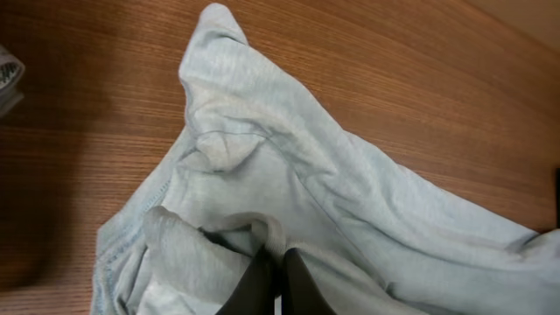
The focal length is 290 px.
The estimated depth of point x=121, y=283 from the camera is 172 mm.
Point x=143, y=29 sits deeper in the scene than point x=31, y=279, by 39 mm.
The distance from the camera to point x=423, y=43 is 319 mm.
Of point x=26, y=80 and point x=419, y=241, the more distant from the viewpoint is point x=419, y=241.
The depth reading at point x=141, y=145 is 190 mm.
